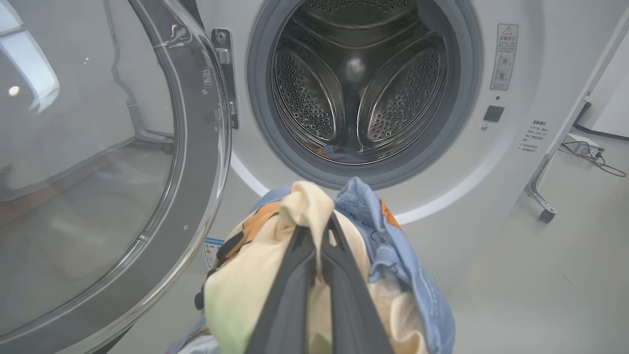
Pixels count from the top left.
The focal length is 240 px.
nearer of pixel (436,250) and pixel (276,16): Pixel (276,16)
distance camera to pixel (263,14): 0.273 m
range to pixel (404,202): 0.417 m
3D distance between pixel (445,260) and pixel (192,278): 0.482 m
greater camera distance (pixel (463,29), pixel (192,278)): Pixel (192,278)
3D distance between pixel (404,202) and pixel (463,29): 0.264 m
